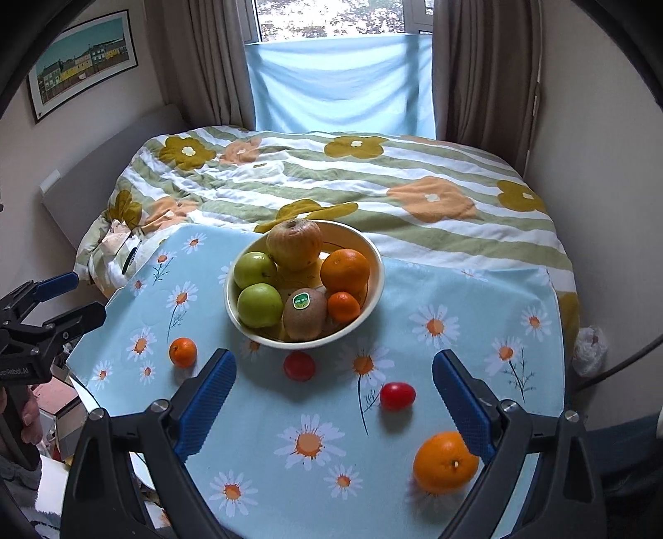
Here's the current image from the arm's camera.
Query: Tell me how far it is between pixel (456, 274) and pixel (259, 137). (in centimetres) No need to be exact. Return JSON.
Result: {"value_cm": 124}
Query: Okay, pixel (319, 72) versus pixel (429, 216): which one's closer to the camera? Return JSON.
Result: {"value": "pixel (429, 216)"}
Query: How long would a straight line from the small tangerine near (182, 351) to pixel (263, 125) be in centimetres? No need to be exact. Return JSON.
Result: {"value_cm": 166}
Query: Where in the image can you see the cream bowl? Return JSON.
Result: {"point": [375, 257]}
